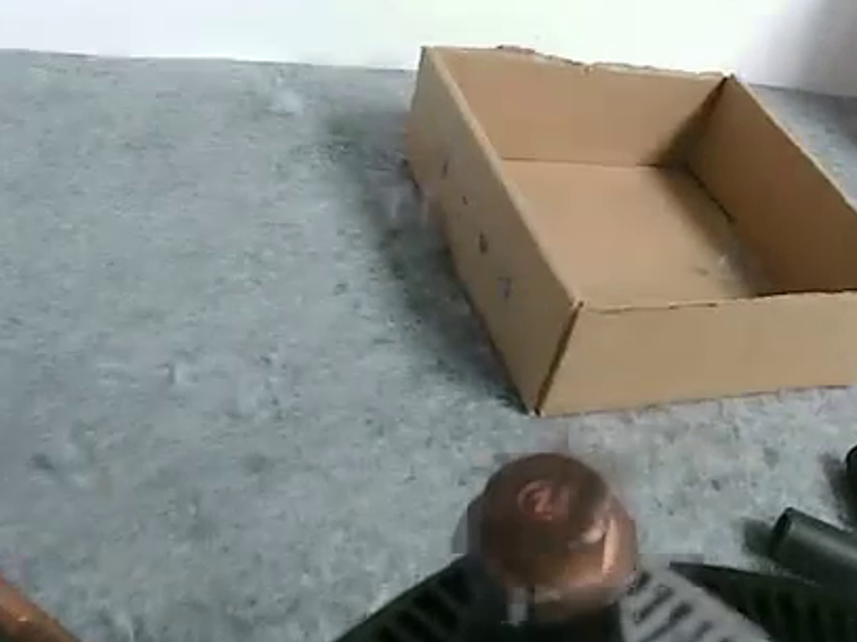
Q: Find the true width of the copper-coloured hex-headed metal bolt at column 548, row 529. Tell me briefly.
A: It's about 20 millimeters across.
